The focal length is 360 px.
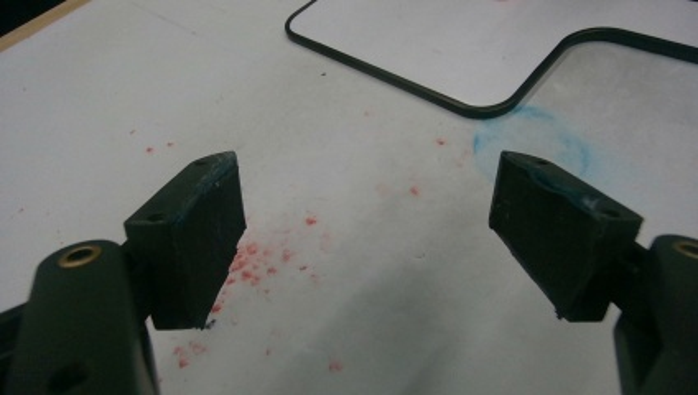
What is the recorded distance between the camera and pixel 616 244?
72 millimetres

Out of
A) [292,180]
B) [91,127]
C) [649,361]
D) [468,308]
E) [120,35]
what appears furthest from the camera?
[120,35]

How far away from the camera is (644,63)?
166 mm

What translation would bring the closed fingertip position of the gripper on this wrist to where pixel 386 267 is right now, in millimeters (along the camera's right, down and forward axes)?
(9, 31, 28)

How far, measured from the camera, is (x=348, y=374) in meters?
0.117

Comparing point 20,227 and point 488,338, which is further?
point 20,227

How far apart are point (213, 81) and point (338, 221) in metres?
0.135

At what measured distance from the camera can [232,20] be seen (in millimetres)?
259

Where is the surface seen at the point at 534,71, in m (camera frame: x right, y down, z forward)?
(0.089, -0.061, 0.172)

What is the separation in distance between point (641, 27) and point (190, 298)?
0.750 feet

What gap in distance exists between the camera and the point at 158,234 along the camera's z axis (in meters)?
0.070

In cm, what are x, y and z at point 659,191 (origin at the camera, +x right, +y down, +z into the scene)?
(11.5, -0.2, 13.2)

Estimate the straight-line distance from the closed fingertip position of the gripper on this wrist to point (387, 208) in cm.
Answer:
4.4

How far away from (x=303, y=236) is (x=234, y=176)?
5.4 cm

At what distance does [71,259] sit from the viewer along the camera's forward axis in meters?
0.070

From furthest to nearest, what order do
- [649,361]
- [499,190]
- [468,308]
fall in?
[468,308]
[499,190]
[649,361]

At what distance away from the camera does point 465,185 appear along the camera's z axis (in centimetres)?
14.9

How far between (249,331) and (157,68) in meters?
0.201

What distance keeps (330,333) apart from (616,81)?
16.9 cm

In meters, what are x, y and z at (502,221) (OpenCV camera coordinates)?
(0.044, 0.007, 0.101)

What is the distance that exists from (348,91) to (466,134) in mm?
69

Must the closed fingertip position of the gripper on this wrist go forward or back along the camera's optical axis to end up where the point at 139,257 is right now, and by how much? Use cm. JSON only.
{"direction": "back", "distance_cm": 3.5}

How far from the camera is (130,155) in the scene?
0.197 metres

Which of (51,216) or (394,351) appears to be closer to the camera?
(394,351)

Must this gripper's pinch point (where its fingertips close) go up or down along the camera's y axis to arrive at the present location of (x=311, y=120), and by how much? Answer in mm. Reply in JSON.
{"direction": "up", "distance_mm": 35}

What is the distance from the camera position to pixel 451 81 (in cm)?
17.9
